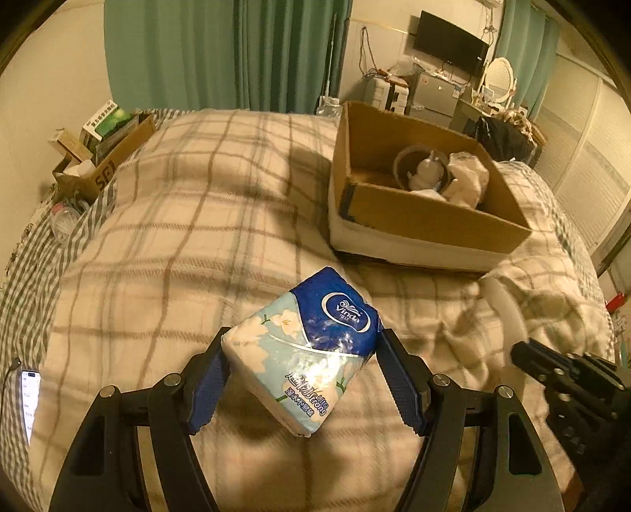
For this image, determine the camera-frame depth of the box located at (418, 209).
roughly 17.5 cm
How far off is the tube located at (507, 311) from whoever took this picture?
roughly 20.0 cm
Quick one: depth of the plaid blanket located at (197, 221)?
roughly 19.5 cm
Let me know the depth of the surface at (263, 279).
roughly 17.2 cm
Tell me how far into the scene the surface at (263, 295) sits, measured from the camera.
roughly 17.0 cm
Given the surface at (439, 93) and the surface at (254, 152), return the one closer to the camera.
the surface at (254, 152)
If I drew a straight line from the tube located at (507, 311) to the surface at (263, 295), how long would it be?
roughly 25.8 cm
